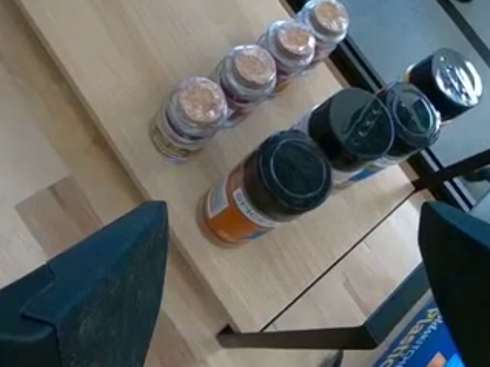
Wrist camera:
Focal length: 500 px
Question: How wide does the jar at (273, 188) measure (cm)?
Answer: 4.0

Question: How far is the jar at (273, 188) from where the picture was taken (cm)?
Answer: 24.8

